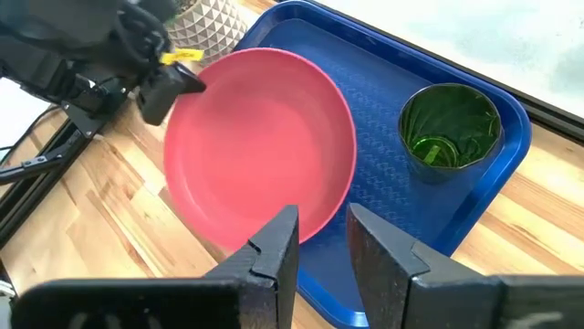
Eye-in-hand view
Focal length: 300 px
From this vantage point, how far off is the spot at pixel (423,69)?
41.3 cm

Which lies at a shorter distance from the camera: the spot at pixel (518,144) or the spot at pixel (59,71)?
the spot at pixel (518,144)

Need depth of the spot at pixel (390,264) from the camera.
6.9 cm

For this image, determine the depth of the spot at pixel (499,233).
34.5 cm

